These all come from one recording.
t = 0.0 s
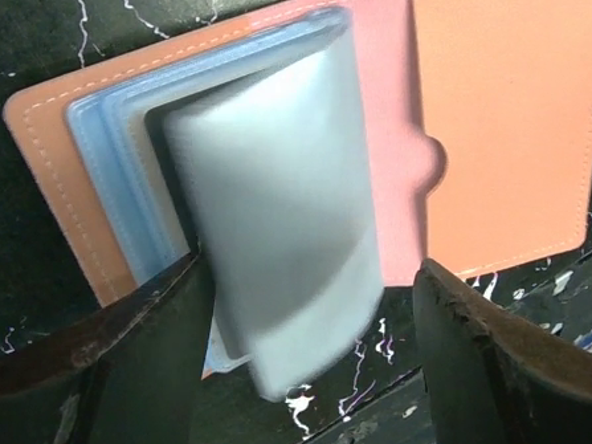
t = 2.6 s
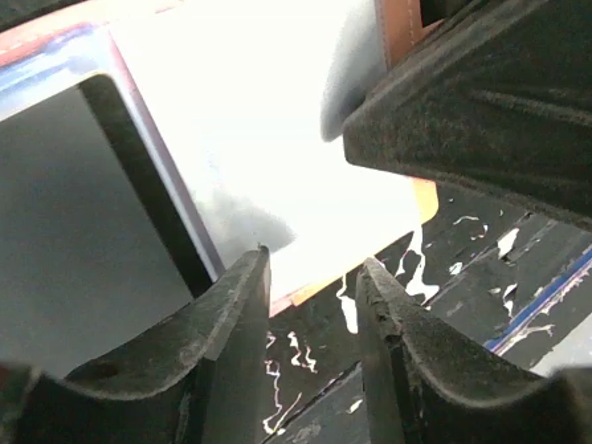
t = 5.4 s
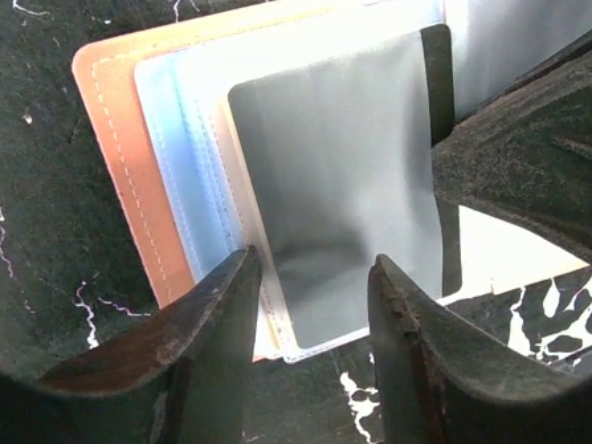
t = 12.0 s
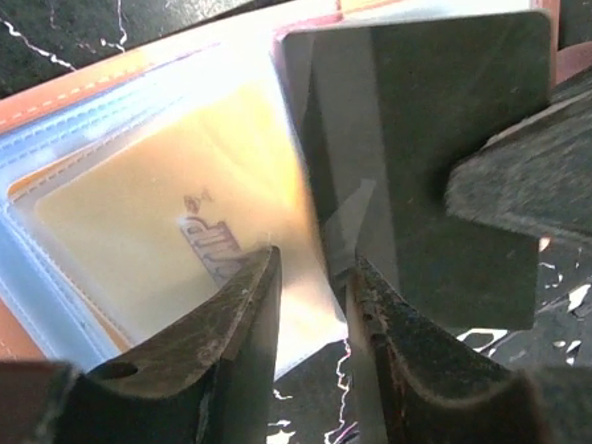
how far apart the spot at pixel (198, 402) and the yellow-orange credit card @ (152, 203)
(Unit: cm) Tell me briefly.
Roughly 7.2 centimeters.
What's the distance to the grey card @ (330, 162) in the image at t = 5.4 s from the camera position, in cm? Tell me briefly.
Close to 14.3 centimeters.
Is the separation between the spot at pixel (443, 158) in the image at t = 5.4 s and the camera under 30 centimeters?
Yes
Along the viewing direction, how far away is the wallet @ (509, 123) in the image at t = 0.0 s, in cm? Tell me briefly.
About 16.1 centimeters from the camera.
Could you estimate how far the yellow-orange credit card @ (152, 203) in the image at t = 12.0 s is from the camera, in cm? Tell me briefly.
Close to 12.8 centimeters.
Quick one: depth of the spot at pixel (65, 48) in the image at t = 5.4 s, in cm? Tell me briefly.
12.2 centimeters from the camera.
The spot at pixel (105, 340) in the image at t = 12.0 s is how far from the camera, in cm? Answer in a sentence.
I'd say 14.0 centimeters.
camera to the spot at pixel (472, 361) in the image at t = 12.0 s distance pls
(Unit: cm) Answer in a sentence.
I'd say 7.8 centimeters.
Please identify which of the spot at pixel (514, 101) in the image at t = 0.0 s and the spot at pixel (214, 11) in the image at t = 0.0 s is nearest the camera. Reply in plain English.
Looks like the spot at pixel (214, 11) in the image at t = 0.0 s.
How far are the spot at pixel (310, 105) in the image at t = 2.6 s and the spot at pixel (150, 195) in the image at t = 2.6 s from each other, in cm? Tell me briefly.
~4.5 centimeters
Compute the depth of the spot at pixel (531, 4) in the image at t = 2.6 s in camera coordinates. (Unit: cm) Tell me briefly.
Maybe 9.7 centimeters.
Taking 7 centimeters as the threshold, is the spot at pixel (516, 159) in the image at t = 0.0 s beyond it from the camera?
Yes
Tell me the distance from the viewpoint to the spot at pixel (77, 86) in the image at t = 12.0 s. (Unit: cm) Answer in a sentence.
It's 11.5 centimeters away.
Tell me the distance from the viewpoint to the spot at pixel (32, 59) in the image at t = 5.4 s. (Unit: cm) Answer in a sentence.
The camera is 12.2 centimeters from the spot at pixel (32, 59) in the image at t = 5.4 s.
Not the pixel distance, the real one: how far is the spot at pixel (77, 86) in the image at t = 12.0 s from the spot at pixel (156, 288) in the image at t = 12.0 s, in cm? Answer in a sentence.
My estimate is 5.0 centimeters.
